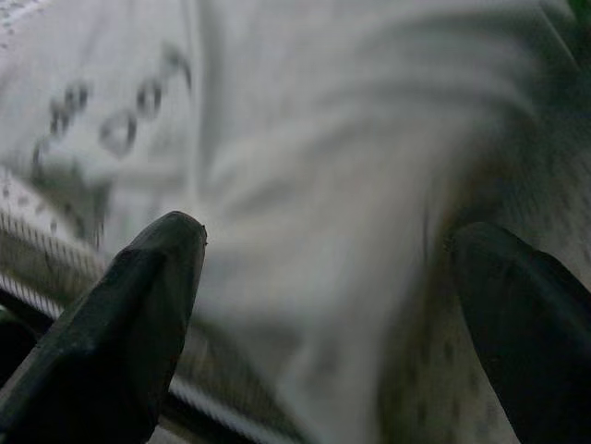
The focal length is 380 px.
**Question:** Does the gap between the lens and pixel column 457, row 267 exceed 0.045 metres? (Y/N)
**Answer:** Y

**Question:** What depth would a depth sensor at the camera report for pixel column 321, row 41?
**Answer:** ~0.170 metres

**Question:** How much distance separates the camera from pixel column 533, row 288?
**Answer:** ~0.070 metres

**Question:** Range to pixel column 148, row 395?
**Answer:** ~0.069 metres

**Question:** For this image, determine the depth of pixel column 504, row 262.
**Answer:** ~0.078 metres

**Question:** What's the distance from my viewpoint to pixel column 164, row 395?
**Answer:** ~0.078 metres

